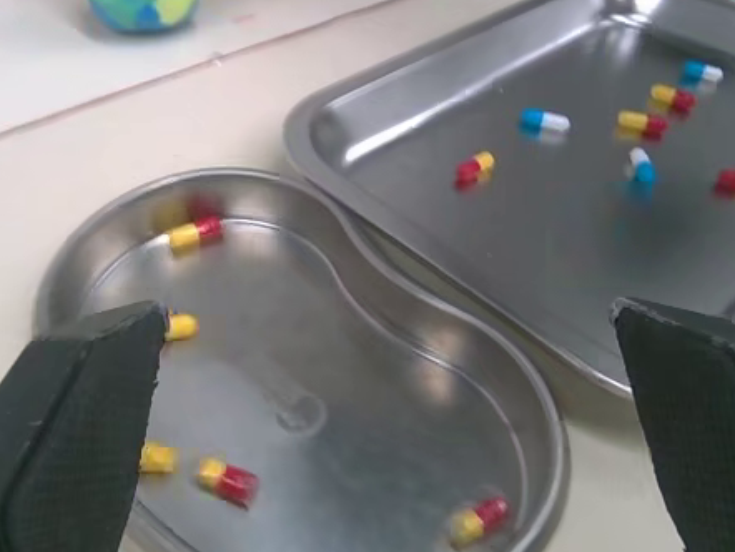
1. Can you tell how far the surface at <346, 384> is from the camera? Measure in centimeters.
approximately 20.8 cm
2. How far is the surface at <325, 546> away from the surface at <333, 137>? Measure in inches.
approximately 6.8 in
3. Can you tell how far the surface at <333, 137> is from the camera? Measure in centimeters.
approximately 28.4 cm
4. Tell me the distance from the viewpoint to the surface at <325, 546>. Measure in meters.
approximately 0.171 m
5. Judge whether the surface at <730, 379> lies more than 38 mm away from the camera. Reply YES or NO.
YES
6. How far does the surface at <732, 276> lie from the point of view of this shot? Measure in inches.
approximately 10.0 in
